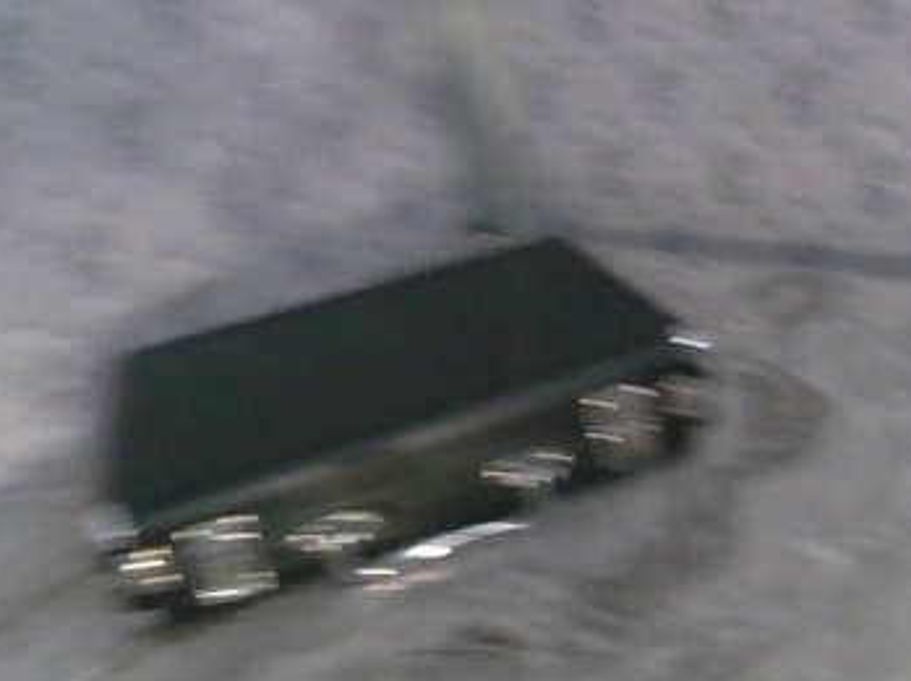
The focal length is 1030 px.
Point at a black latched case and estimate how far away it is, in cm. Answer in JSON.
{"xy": [364, 423], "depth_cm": 47.9}
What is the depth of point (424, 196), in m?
0.901
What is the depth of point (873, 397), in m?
0.552
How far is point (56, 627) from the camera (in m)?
0.492
